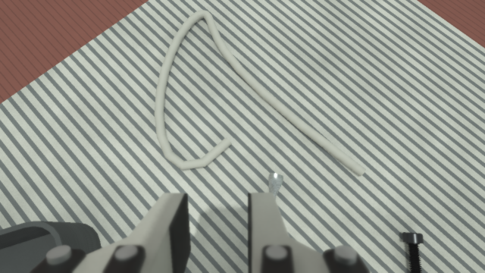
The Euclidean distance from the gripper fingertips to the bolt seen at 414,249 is 16 cm.
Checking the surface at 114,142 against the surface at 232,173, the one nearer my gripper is the surface at 232,173.
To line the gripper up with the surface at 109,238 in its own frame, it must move 6 cm down.
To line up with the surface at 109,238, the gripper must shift left.
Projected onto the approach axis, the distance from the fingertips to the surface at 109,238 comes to 8 cm.
